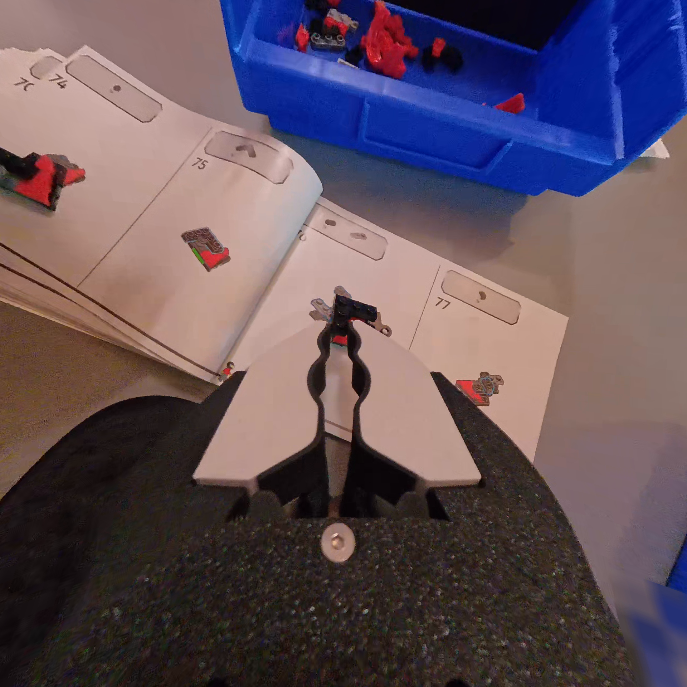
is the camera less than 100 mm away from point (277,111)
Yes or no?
No.
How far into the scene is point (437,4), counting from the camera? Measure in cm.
21.0
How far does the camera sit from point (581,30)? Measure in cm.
19.0
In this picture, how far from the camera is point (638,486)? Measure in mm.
177
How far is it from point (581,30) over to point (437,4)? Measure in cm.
10.0
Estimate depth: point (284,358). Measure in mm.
100
